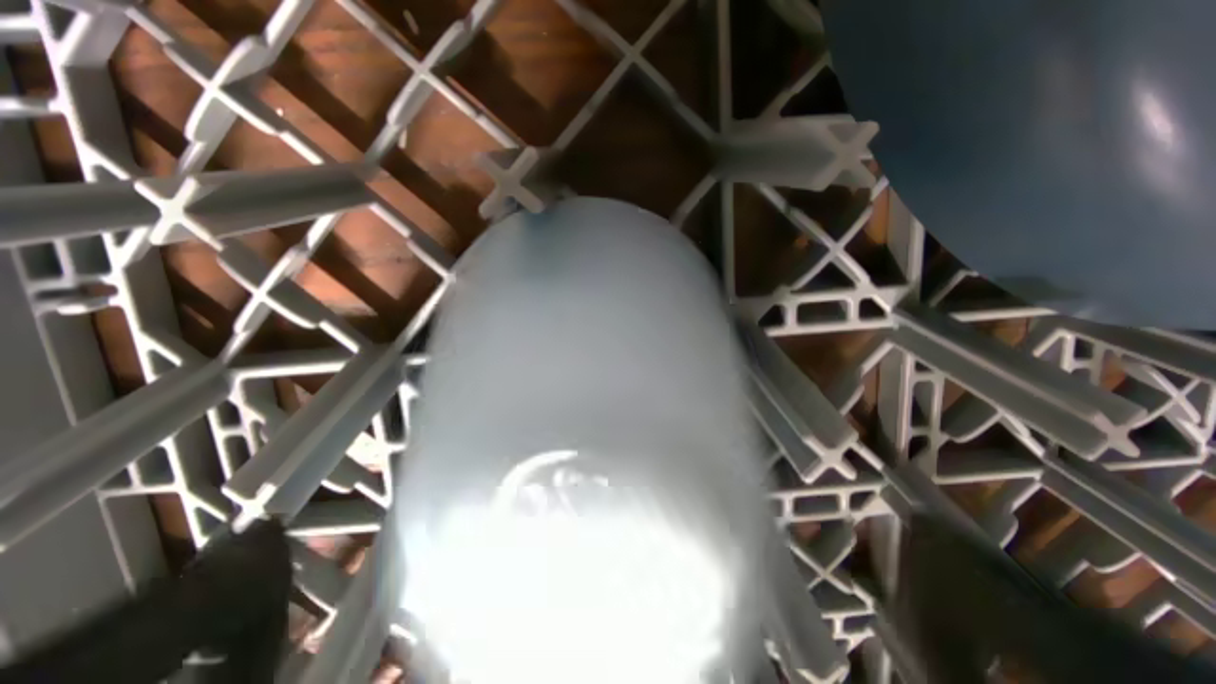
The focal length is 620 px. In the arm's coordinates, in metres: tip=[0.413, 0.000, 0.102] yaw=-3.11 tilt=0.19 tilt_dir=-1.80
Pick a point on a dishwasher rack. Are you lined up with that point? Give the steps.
Dishwasher rack: at (190, 190)
Spot straight below the gripper: (587, 372)
Error right in the picture ≈ -0.063 m
Error up in the picture ≈ 0.056 m
Picture right, in the arm's axes = (cos(yaw), sin(yaw)) = (cos(-3.11), sin(-3.11)) = (-1.000, -0.032)
Picture up, in the arm's axes = (-sin(yaw), cos(yaw)) = (0.032, -1.000)
Move = error right × picture right + error up × picture up = -0.063 × (-1.000, -0.032) + 0.056 × (0.032, -1.000) = (0.065, -0.054) m
Goal = tip + move = (0.413, 0.000) + (0.065, -0.054) = (0.478, -0.054) m
Length of the move = √(0.065² + (-0.054)²) = 0.085 m
Lined up (within 0.02 m)? 0.085 ≥ 0.02, so no
